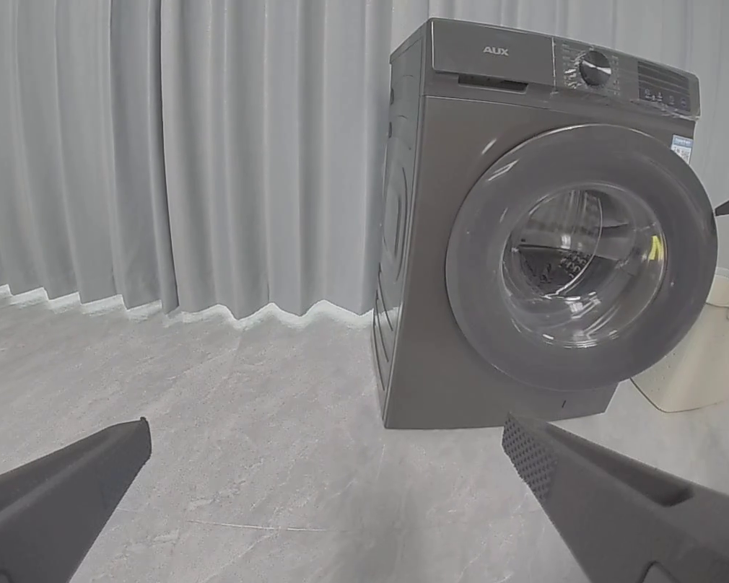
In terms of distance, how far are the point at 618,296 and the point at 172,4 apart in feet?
4.435

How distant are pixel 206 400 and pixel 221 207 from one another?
57.7cm

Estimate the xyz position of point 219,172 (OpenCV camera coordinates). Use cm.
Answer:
(-43.2, -35.3, 103.1)

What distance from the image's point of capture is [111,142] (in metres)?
0.911

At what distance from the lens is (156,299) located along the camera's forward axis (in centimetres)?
120.9

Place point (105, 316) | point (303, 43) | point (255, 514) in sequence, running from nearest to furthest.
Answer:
point (255, 514), point (303, 43), point (105, 316)

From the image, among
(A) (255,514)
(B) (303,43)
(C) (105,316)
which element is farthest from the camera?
(C) (105,316)

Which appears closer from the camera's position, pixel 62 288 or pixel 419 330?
pixel 419 330

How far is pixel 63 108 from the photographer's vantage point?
84.4 cm

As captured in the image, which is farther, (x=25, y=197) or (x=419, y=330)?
(x=25, y=197)

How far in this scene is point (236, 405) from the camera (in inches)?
35.32

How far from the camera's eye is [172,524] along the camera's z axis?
59.4cm

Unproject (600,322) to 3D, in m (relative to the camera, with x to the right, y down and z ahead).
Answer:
(0.524, 0.080, 0.774)

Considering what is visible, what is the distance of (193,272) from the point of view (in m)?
1.163

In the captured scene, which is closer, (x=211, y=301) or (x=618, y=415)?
(x=618, y=415)

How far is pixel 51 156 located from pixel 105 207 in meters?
0.267

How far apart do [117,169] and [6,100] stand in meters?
0.532

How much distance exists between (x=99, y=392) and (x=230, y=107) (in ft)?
2.870

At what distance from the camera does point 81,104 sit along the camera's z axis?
0.863 metres

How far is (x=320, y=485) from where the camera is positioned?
73.0 cm

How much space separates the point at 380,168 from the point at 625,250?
67.4 cm

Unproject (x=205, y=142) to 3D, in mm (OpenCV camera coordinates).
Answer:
(-475, -442, 1000)

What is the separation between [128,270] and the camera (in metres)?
1.118
